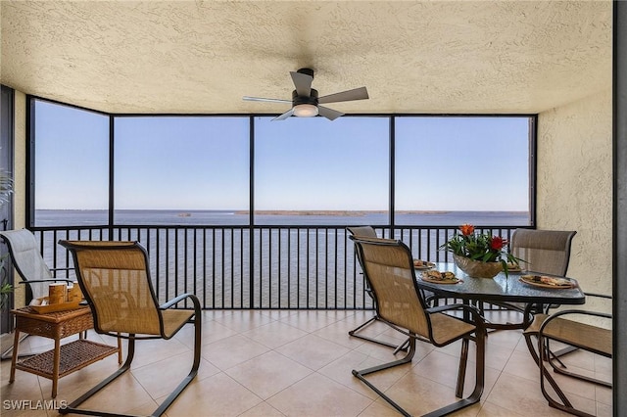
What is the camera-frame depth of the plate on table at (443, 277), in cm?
198.8
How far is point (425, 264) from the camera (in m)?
2.44
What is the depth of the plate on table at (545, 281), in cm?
190.4
